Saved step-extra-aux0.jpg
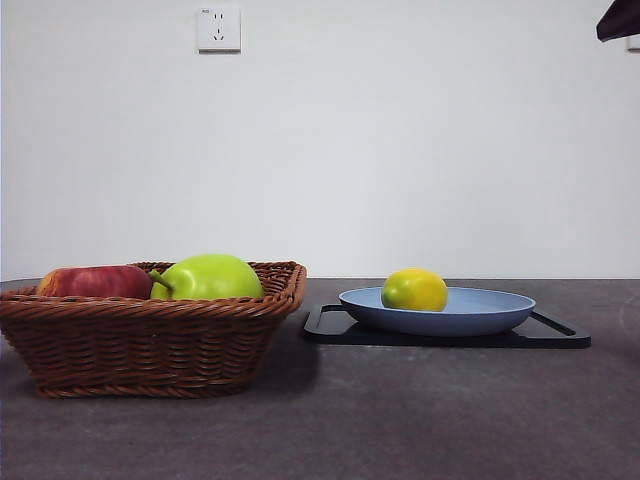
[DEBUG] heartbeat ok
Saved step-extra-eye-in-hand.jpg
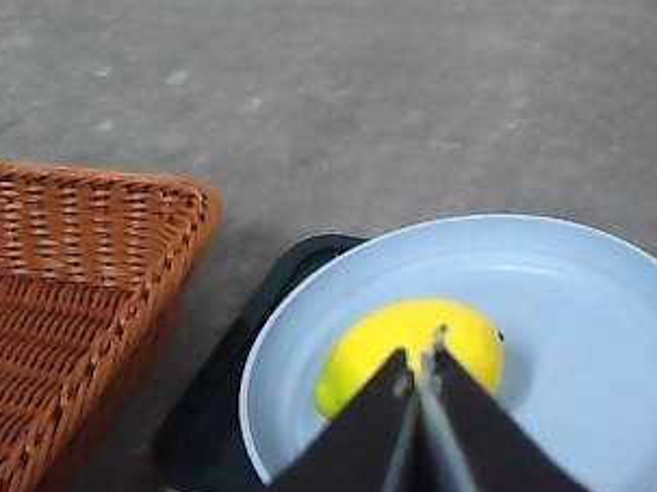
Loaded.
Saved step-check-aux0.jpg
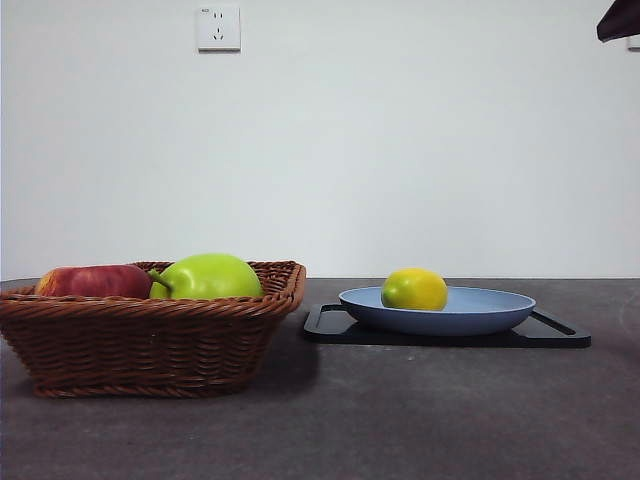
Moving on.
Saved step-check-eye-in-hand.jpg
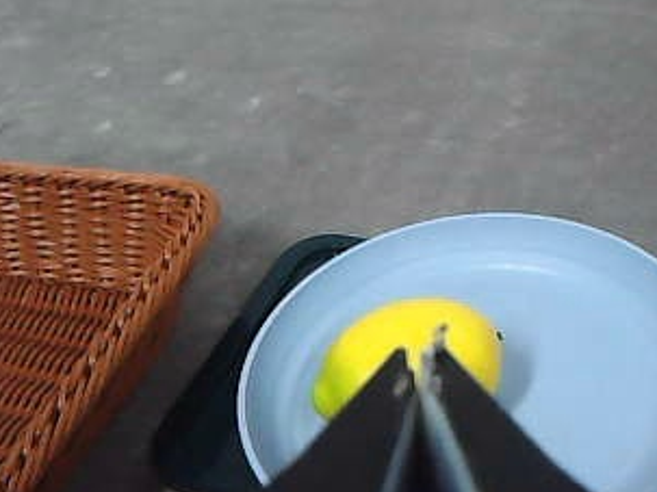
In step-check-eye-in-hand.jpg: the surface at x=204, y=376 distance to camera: 471 millimetres.
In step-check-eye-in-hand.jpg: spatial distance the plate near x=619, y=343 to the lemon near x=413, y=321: 101 millimetres.
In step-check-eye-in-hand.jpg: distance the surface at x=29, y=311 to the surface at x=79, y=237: 46 millimetres.
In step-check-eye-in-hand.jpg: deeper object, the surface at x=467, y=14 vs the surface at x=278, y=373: The surface at x=467, y=14.
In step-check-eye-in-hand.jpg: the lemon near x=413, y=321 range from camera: 392 millimetres.
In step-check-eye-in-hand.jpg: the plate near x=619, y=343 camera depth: 427 millimetres.
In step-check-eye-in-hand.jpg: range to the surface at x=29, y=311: 534 millimetres.
